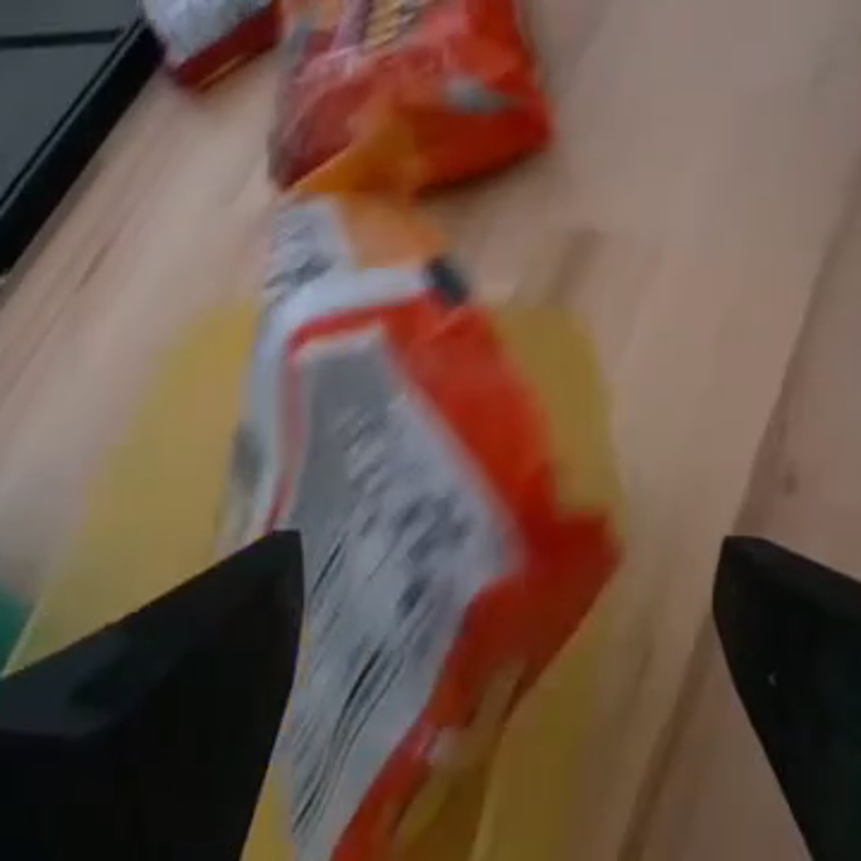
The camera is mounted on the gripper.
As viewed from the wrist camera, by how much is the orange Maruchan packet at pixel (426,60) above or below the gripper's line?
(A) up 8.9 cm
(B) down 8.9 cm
(A)
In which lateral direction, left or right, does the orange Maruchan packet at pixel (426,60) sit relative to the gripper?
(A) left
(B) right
(A)
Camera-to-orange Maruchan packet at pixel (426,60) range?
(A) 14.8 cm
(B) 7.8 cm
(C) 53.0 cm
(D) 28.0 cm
(D)
